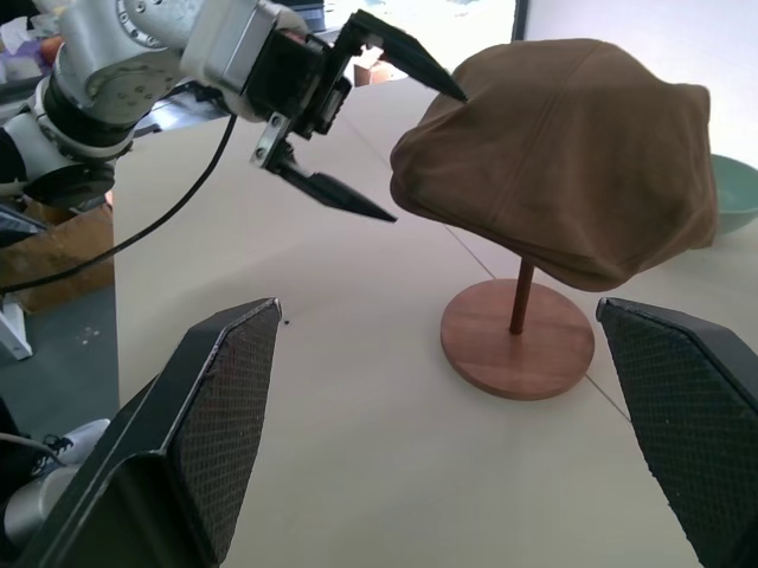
[request] Measure the width of the cap at x=570, y=155 from the image. Report lengths in centimetres. Answer in a sentence.
[reply] I'd say 17.8 centimeters.
[request] What's the range from the camera to the hat stand at x=519, y=334, in centimetres? Answer in a sentence.
[reply] The depth is 41.4 centimeters.
[request] Depth reading at the cap at x=570, y=155, in centimetres? Tell me briefly.
[reply] 26.2 centimeters from the camera.
